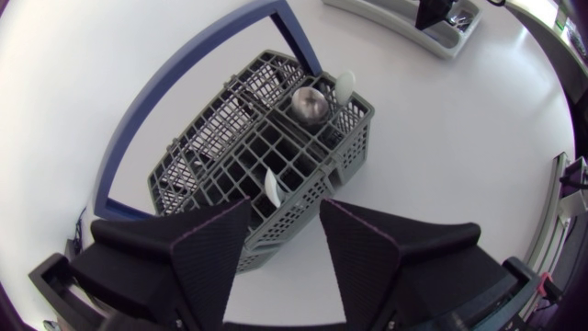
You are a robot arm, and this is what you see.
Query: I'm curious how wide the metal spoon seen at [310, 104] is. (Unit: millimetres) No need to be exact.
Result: 30
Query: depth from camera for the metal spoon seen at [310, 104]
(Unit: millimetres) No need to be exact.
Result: 149
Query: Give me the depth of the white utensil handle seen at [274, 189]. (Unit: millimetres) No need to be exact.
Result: 135
